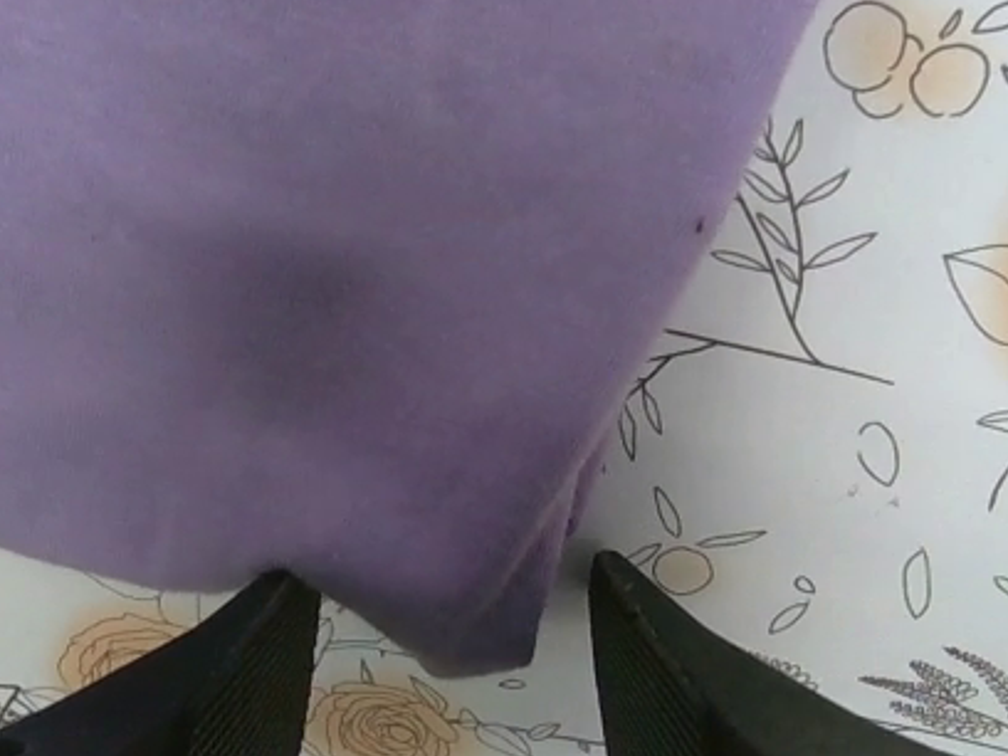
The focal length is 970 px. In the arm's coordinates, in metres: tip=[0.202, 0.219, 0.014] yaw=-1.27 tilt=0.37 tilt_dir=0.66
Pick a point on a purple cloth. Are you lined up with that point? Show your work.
Purple cloth: at (166, 216)
Spot straight below the gripper: (451, 575)
Error right in the image ~ -0.035 m
Error up in the image ~ 0.057 m
Image right, in the arm's axes = (cos(yaw), sin(yaw)) = (cos(-1.27), sin(-1.27)) = (0.296, -0.955)
Image up, in the arm's axes = (-sin(yaw), cos(yaw)) = (0.955, 0.296)
Move = error right * image right + error up * image up = -0.035 * (0.296, -0.955) + 0.057 * (0.955, 0.296) = (0.044, 0.050) m
Target = tip + move = (0.202, 0.219) + (0.044, 0.050) = (0.246, 0.269) m
Length of the move = sqrt(0.044**2 + 0.050**2) = 0.067 m
Lined up (within 0.02 m)? 0.067 >= 0.02, so no
